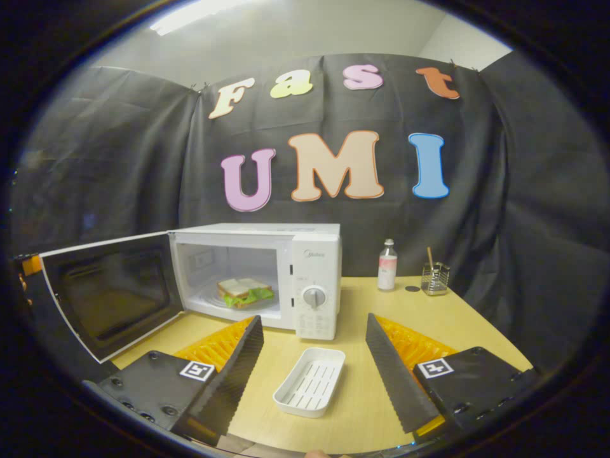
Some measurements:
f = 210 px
* **nearest pick (the sandwich seen at 244,291, the bottle seen at 387,265):** sandwich
* **camera range gap the wooden table seen at 459,317 over the surface at 234,360 (metres):** 0.30
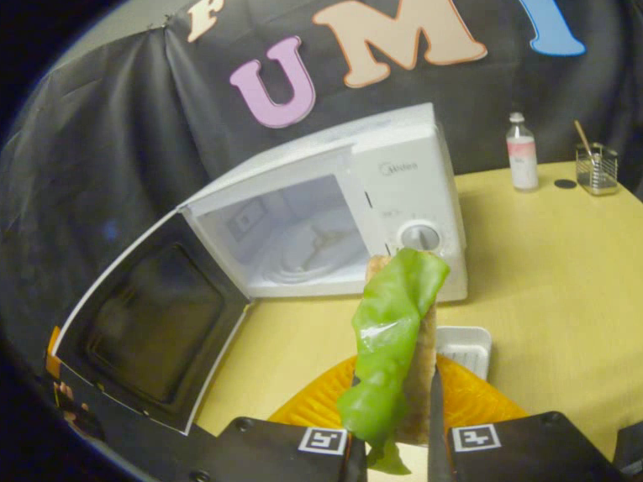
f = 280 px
* **nearest pick (the food seen at 391,338, the surface at 383,138):** food seen at 391,338
